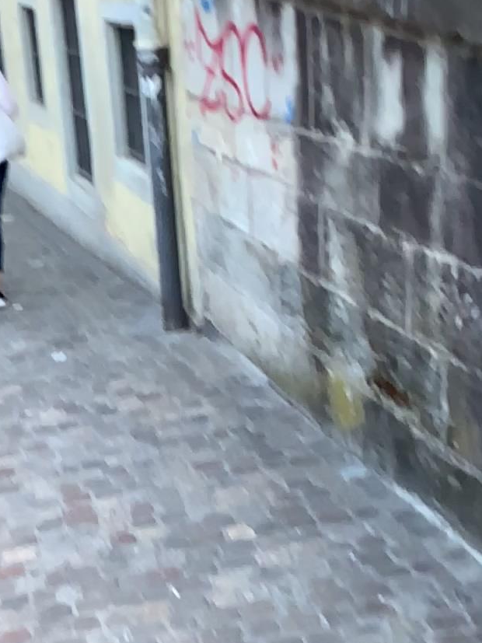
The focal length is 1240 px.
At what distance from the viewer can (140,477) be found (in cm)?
415

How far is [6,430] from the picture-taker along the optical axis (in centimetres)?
475

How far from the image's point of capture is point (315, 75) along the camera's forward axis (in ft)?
13.4

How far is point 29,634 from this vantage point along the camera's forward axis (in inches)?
124

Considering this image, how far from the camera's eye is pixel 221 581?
3.35 m

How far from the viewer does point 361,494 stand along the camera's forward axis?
384cm

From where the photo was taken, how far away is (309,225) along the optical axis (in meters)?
4.33

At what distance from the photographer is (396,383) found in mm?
3809
